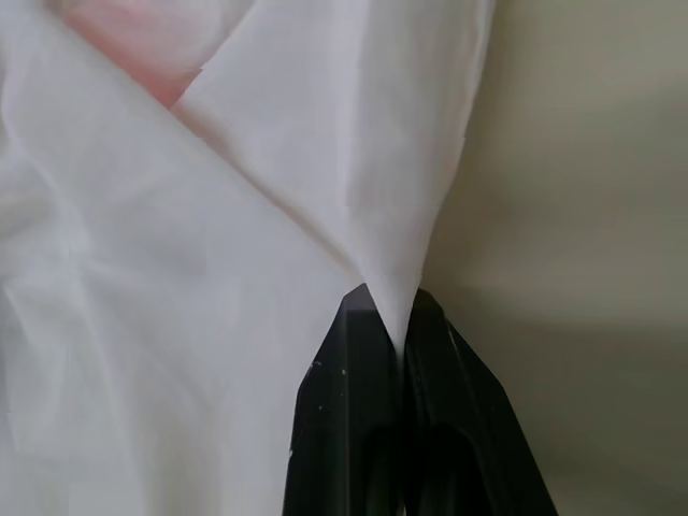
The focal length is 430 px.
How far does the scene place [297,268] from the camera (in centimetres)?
9.8

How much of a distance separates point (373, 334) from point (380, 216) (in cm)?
2.3

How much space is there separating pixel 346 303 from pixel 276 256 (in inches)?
1.34

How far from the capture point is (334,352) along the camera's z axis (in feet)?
0.218

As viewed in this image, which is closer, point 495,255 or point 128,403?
point 495,255

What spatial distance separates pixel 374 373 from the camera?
63 millimetres

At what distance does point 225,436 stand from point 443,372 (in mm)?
78

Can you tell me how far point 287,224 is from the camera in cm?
9.9

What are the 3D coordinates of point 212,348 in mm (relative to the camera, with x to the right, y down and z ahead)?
(-35, 25, 116)

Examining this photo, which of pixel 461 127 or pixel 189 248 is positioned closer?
pixel 461 127

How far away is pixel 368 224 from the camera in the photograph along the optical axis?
80 millimetres

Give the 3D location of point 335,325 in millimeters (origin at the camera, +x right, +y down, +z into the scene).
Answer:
(0, 11, 70)

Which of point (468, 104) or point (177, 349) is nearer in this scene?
point (468, 104)

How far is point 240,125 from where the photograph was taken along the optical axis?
0.103 meters

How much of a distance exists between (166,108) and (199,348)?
2.60 inches

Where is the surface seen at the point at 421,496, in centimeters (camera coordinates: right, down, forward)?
(1.3, 3.6, 6.3)

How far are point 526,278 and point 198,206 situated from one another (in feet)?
0.261

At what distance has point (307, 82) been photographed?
9.3 centimetres

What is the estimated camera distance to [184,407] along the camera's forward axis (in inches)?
4.77

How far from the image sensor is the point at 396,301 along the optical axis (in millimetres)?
72
